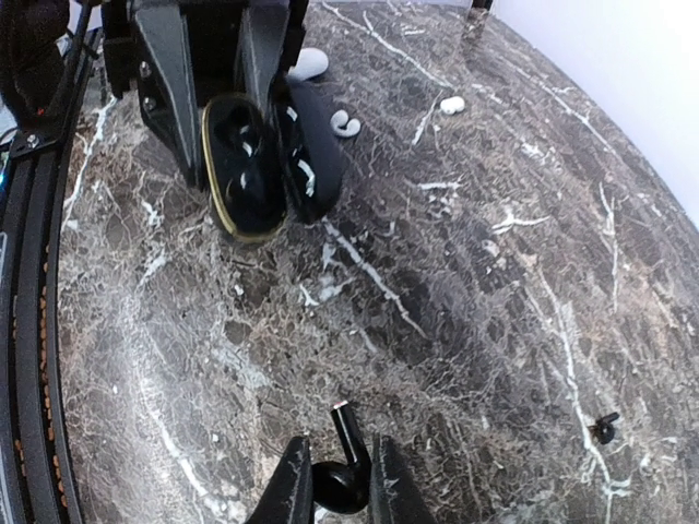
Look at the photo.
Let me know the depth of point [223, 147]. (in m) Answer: About 0.112m
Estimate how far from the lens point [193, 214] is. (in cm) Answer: About 26.7cm
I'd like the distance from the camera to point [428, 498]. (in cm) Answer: About 18.5cm
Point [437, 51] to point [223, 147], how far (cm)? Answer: About 45.4cm
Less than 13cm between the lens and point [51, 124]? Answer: No
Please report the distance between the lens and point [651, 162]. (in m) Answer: About 0.409m
